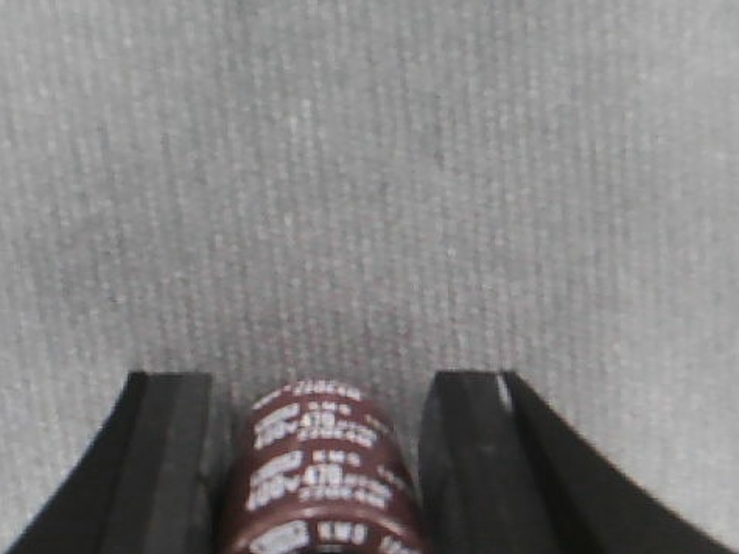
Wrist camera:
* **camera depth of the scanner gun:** no scanner gun in this image
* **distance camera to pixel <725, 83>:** 12.2 centimeters
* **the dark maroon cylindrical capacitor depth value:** 9.2 centimeters
